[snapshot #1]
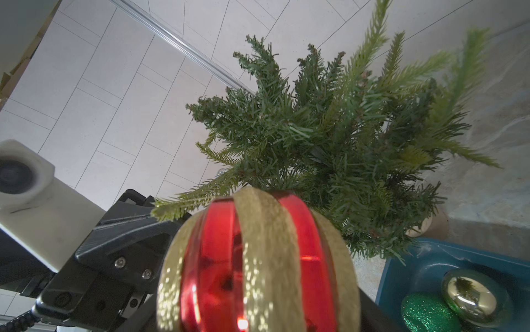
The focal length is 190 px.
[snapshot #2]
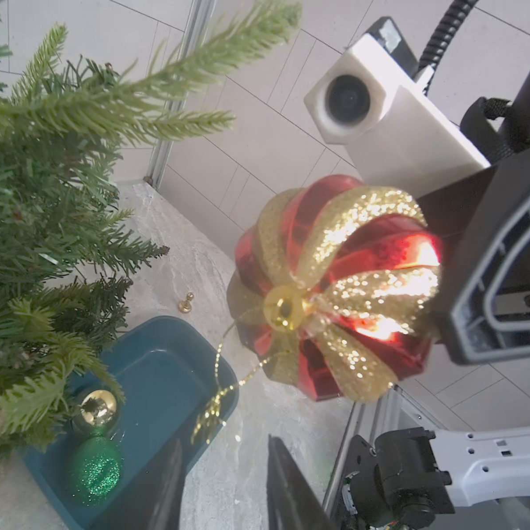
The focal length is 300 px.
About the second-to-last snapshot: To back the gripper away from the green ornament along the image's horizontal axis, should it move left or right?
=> Left
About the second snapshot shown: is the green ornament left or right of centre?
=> Left
